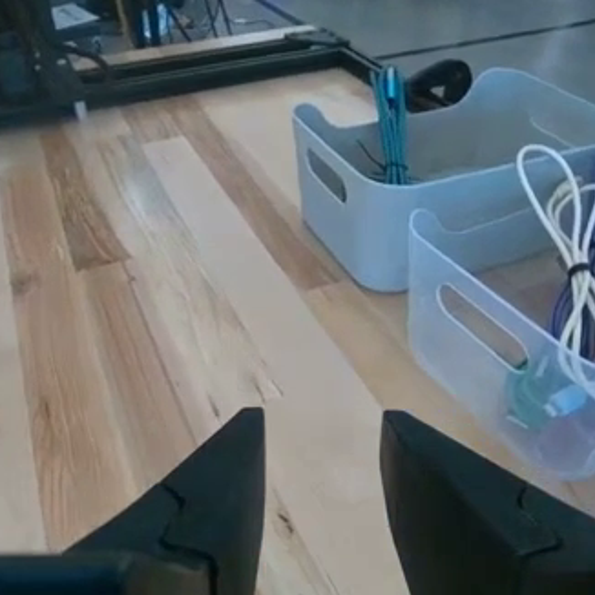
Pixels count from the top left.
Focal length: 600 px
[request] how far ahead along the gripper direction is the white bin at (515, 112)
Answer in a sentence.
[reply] Along where the gripper points, the separation between its tips and the white bin at (515, 112) is 15.2 inches.
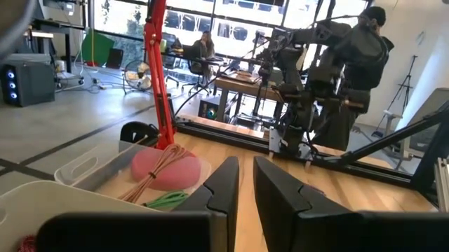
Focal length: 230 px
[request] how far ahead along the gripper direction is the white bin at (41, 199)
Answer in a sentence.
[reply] Along where the gripper points, the separation between its tips and the white bin at (41, 199) is 5.2 inches.
